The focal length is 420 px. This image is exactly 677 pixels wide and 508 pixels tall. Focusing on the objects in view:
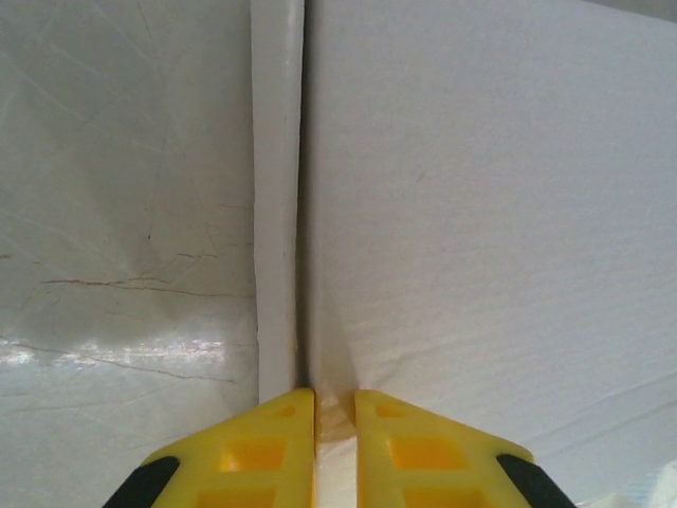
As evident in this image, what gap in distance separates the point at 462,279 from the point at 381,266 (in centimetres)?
3.3

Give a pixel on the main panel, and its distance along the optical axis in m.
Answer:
[486, 212], 0.129 m

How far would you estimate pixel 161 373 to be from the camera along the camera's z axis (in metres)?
0.11

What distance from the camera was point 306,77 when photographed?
0.10m

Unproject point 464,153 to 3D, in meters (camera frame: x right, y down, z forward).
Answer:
(0.038, -0.029, 0.119)

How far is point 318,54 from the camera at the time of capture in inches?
3.68

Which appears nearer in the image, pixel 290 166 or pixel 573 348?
pixel 290 166

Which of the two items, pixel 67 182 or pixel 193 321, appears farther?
pixel 193 321

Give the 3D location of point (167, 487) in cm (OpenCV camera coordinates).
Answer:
(-2.3, 3.2, 5.6)

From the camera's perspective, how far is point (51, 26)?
75 mm

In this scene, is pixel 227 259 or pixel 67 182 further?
pixel 227 259

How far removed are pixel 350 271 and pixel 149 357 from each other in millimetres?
56

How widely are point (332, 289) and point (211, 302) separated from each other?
1.26 inches

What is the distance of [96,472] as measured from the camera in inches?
4.30

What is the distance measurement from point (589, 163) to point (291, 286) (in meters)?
0.12

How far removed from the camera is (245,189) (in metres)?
0.10

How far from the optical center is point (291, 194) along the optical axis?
100 millimetres

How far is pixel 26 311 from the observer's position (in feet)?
0.29
